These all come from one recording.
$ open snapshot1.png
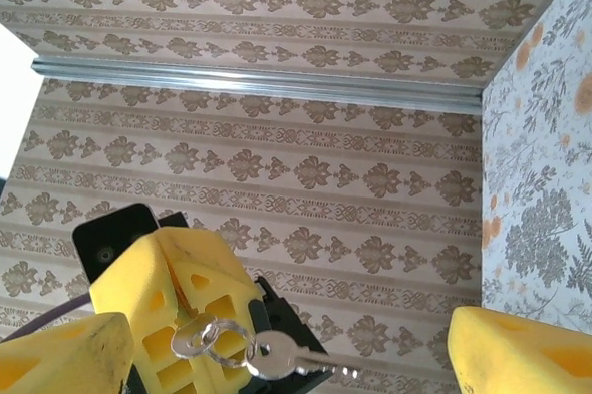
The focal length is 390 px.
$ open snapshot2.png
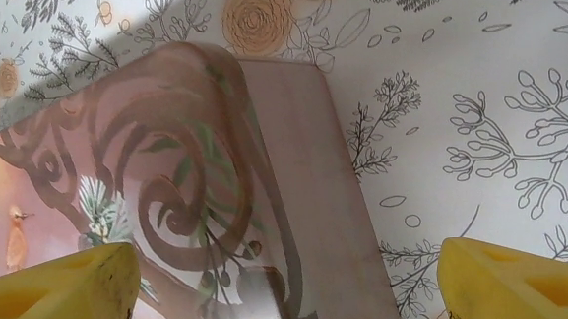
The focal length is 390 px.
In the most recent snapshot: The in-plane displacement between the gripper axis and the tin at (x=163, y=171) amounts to 3.4 centimetres to the left and 1.2 centimetres up.
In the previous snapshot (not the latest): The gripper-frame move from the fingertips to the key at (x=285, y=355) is 0.1 centimetres to the left, 4.3 centimetres down and 2.8 centimetres forward.
